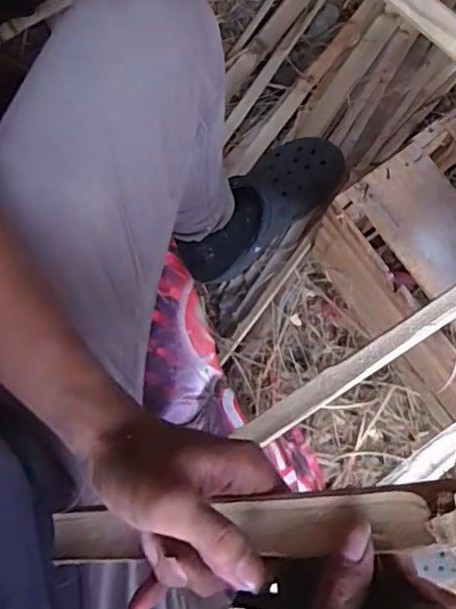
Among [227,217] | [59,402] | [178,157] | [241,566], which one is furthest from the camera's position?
[227,217]

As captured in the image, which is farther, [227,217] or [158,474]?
[227,217]

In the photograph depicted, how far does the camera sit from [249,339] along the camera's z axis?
830 millimetres

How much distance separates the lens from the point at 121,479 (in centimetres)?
32.1

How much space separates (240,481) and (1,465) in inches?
5.95

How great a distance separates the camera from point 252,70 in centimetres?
89.1

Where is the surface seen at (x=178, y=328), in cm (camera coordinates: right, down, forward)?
(-4.8, 1.7, 61.2)

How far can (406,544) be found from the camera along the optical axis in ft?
0.97

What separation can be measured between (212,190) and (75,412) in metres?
0.36

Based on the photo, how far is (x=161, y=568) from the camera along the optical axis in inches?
13.54

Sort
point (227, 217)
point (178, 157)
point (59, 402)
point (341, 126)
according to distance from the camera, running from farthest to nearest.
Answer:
point (341, 126) → point (227, 217) → point (178, 157) → point (59, 402)

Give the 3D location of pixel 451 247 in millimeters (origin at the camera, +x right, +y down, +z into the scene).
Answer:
(213, -57, 515)

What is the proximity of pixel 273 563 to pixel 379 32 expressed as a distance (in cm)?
78.2

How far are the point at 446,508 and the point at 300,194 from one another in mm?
576

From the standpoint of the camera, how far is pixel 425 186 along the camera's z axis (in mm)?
525

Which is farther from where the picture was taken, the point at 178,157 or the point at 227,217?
the point at 227,217

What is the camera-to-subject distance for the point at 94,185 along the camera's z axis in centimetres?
43.5

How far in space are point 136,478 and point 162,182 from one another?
229 mm

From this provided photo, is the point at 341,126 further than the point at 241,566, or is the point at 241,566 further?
the point at 341,126

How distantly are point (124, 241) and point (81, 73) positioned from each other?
0.14 metres

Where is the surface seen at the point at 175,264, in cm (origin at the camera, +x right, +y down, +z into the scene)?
(-5.5, -5.0, 62.2)

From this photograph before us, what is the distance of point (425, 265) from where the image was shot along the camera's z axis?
52.0 cm

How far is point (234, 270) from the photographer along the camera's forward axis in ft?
2.78
